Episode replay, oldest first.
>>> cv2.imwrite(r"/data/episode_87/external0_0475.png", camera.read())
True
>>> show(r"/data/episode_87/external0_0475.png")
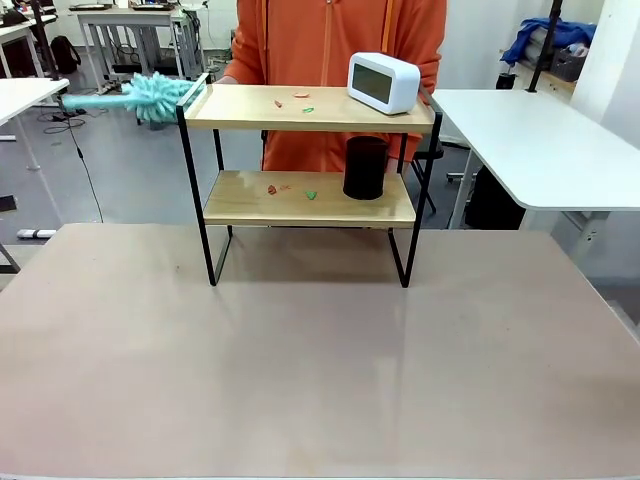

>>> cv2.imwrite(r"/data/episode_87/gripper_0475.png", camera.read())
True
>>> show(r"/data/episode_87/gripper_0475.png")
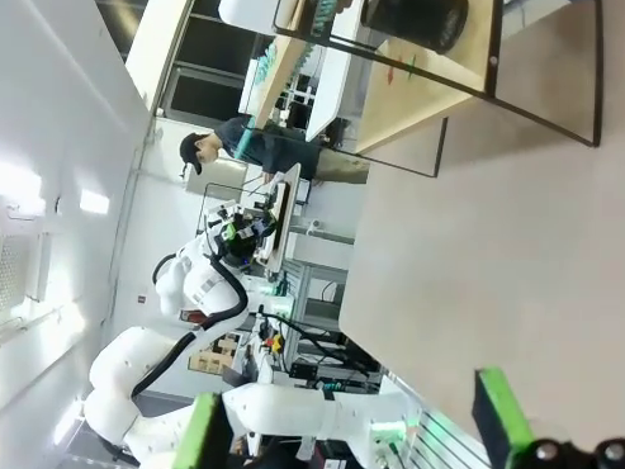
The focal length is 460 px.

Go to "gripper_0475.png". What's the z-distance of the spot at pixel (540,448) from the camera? 0.3 feet
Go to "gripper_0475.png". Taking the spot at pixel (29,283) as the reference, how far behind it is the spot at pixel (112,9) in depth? 4.6 feet
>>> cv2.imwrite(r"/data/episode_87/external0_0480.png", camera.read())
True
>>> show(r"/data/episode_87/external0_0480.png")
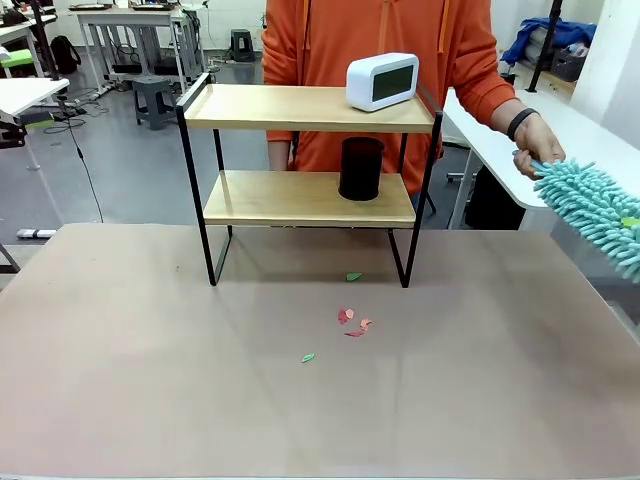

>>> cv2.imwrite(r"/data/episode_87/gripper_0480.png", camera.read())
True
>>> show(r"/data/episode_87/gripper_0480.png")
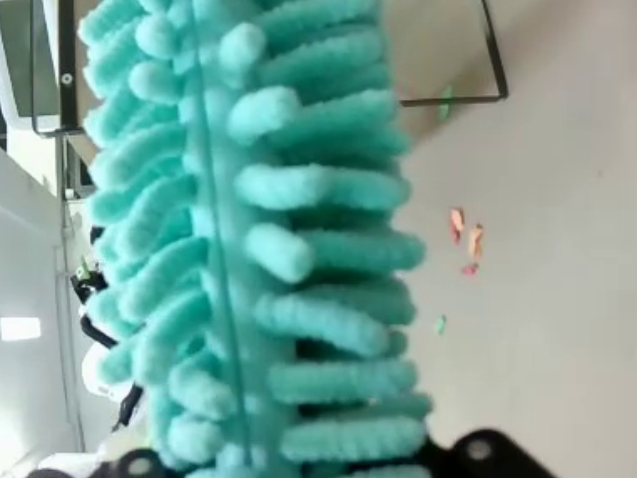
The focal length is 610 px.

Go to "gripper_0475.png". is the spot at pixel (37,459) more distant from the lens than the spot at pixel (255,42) no
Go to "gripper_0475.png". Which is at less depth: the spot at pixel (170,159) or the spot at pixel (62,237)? the spot at pixel (62,237)
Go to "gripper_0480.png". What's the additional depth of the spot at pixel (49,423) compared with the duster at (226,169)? 14.3 feet
